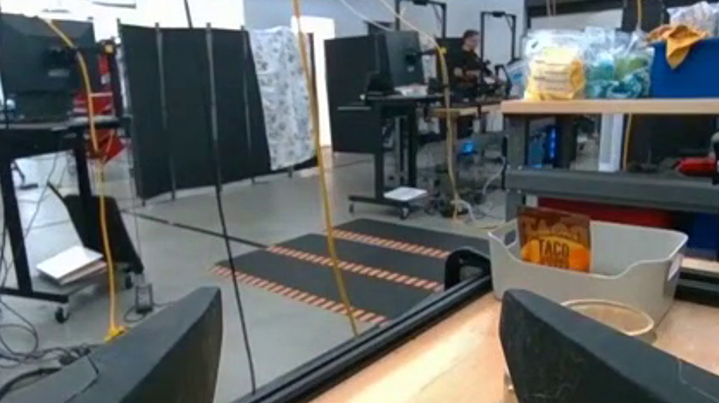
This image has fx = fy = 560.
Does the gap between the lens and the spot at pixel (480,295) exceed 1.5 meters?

No

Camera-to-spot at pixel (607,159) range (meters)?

2.50

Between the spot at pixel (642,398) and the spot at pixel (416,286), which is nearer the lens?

spot at pixel (642,398)

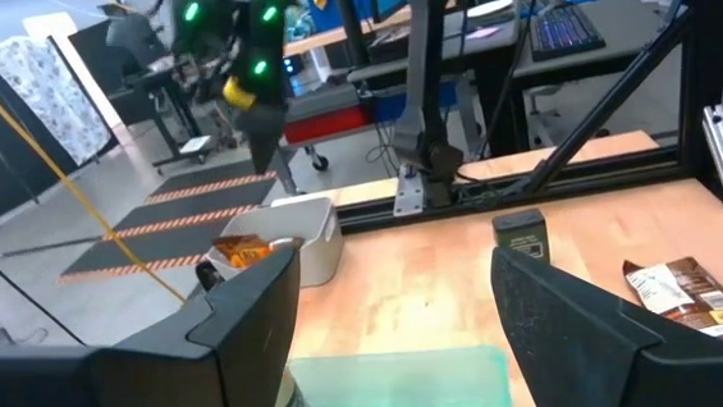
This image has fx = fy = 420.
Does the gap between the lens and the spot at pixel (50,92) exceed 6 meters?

No

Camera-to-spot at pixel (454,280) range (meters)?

0.56

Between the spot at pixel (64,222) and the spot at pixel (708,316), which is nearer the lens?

spot at pixel (708,316)

